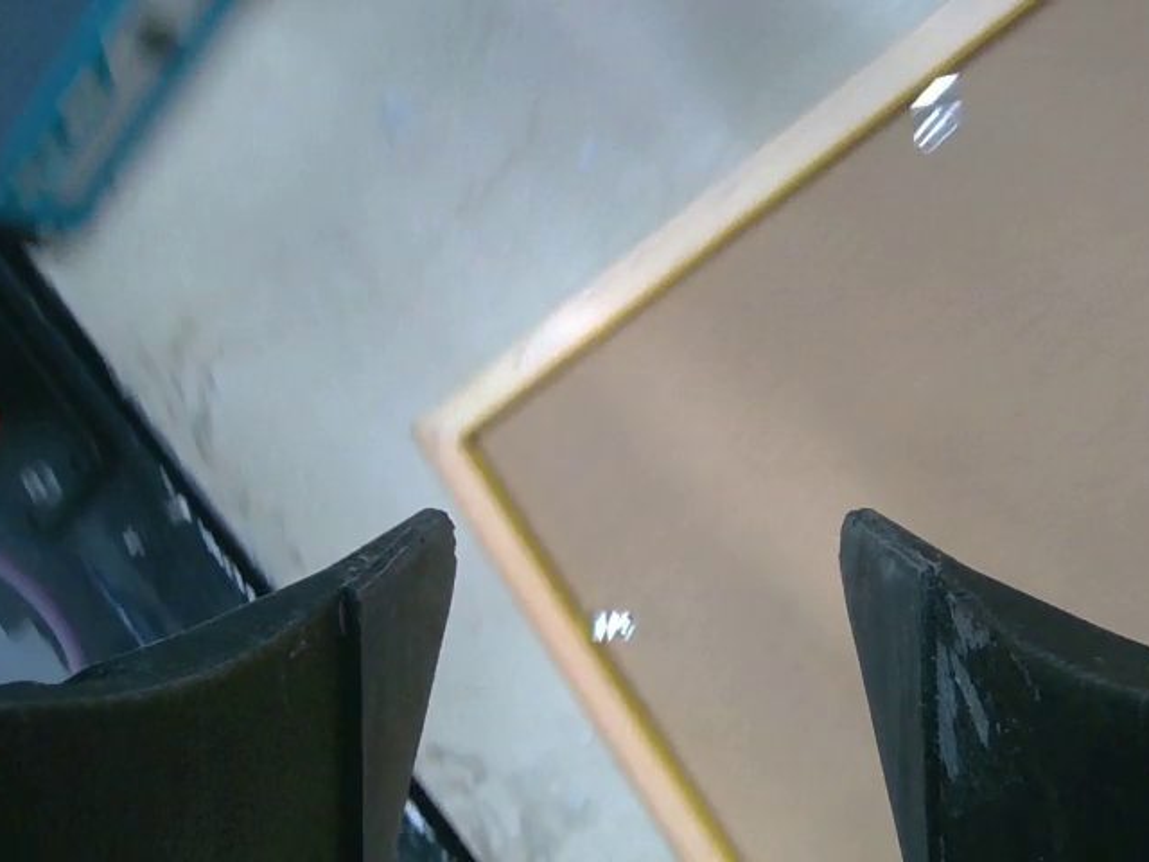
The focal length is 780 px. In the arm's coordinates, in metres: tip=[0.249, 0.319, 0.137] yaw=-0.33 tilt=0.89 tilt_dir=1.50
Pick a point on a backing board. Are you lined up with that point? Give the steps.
Backing board: pixel (1034, 342)
Spot straight below the gripper: (761, 473)
Gap right in the picture ~ 0.086 m
Gap up in the picture ~ 0.043 m
Picture right, in the arm's axes = (cos(yaw), sin(yaw)) = (cos(-0.33), sin(-0.33)) = (0.946, -0.324)
Picture up, in the arm's axes = (-sin(yaw), cos(yaw)) = (0.324, 0.946)
Move = gap right * picture right + gap up * picture up = 0.086 * (0.946, -0.324) + 0.043 * (0.324, 0.946) = (0.095, 0.013) m
Goal = tip + move = (0.249, 0.319) + (0.095, 0.013) = (0.344, 0.332) m
Distance to move = sqrt(0.095**2 + 0.013**2) = 0.096 m
Lined up (within 0.02 m)? 0.096 >= 0.02, so no
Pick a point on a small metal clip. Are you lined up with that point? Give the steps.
Small metal clip: pixel (939, 106)
Spot straight below the gripper: (761, 473)
Gap right in the picture ~ 0.056 m
Gap up in the picture ~ 0.117 m
Picture right, in the arm's axes = (cos(yaw), sin(yaw)) = (cos(-0.33), sin(-0.33)) = (0.946, -0.324)
Picture up, in the arm's axes = (-sin(yaw), cos(yaw)) = (0.324, 0.946)
Move = gap right * picture right + gap up * picture up = 0.056 * (0.946, -0.324) + 0.117 * (0.324, 0.946) = (0.091, 0.093) m
Goal = tip + move = (0.249, 0.319) + (0.091, 0.093) = (0.340, 0.412) m
Distance to move = sqrt(0.091**2 + 0.093**2) = 0.130 m
Lined up (within 0.02 m)? 0.130 >= 0.02, so no
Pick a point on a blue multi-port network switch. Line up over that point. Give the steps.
Blue multi-port network switch: pixel (24, 85)
Spot straight below the gripper: (761, 473)
Gap right in the picture ~ -0.288 m
Gap up in the picture ~ 0.151 m
Picture right, in the arm's axes = (cos(yaw), sin(yaw)) = (cos(-0.33), sin(-0.33)) = (0.946, -0.324)
Picture up, in the arm's axes = (-sin(yaw), cos(yaw)) = (0.324, 0.946)
Move = gap right * picture right + gap up * picture up = -0.288 * (0.946, -0.324) + 0.151 * (0.324, 0.946) = (-0.224, 0.236) m
Goal = tip + move = (0.249, 0.319) + (-0.224, 0.236) = (0.025, 0.555) m
Distance to move = sqrt((-0.224)**2 + 0.236**2) = 0.325 m
Lined up before moving (within 0.02 m)? 0.325 >= 0.02, so no
